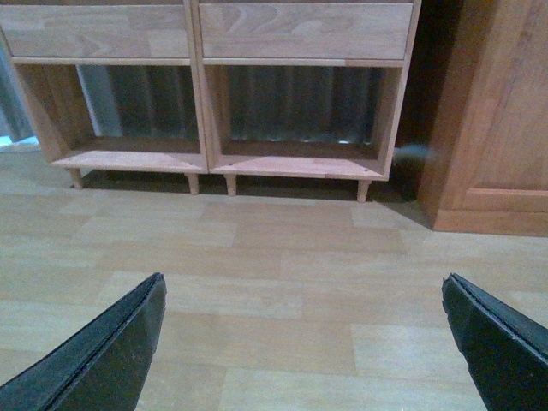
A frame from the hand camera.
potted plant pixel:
No potted plant visible.
point (396, 48) distance to camera:
920 millimeters.
